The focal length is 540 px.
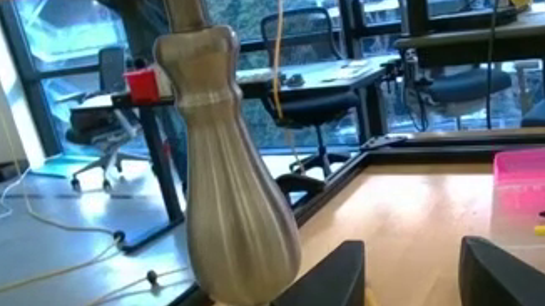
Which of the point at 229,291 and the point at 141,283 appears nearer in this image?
the point at 229,291

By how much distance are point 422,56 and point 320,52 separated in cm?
207.4

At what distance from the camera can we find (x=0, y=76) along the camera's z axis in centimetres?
478.6

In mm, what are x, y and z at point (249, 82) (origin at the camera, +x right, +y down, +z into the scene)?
(-78, -277, 2202)

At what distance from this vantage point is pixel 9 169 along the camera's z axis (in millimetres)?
4905

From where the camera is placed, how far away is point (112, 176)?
4.151 meters

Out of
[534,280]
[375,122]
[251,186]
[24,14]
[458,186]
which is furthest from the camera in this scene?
[24,14]

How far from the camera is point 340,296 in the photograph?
7.6cm

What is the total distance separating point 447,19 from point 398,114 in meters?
1.323

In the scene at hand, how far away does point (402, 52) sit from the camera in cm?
113.0

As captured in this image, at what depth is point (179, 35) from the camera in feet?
0.866

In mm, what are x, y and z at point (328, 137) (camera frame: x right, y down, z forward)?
(327, -85, 3071)

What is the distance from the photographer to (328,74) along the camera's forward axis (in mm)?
2162

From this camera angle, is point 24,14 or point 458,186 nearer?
point 458,186

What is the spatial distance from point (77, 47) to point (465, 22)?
4282 millimetres

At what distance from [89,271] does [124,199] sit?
107.3 centimetres

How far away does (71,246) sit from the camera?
313.7cm

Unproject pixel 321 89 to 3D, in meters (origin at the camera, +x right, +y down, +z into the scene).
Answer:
(0.188, -0.233, 1.996)

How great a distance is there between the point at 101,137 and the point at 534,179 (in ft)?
11.625

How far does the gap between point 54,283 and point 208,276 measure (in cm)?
266.9

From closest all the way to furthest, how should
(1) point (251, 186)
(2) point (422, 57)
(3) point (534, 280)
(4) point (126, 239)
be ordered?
(3) point (534, 280), (1) point (251, 186), (2) point (422, 57), (4) point (126, 239)

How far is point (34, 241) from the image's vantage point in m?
3.342
